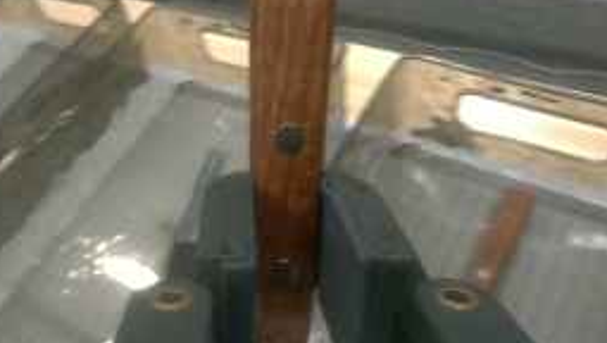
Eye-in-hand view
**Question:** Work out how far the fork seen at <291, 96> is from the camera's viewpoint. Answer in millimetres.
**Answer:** 82

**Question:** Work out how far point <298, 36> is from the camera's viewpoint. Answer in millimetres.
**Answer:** 80

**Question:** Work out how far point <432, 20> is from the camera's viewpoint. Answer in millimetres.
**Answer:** 1680

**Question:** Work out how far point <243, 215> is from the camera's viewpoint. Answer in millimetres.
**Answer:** 79

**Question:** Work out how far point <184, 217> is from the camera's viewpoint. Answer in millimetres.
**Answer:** 329

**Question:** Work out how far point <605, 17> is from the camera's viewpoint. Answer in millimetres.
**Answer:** 1457

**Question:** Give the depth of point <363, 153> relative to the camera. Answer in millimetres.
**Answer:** 302

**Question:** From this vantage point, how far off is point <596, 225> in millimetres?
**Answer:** 317

